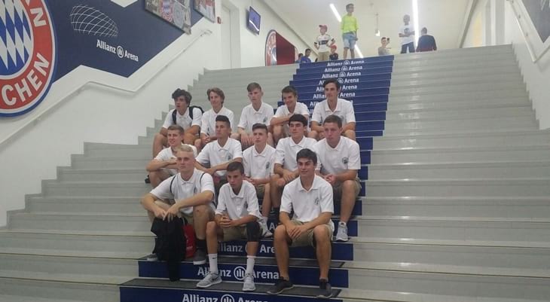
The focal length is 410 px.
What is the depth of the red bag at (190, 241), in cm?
311.3
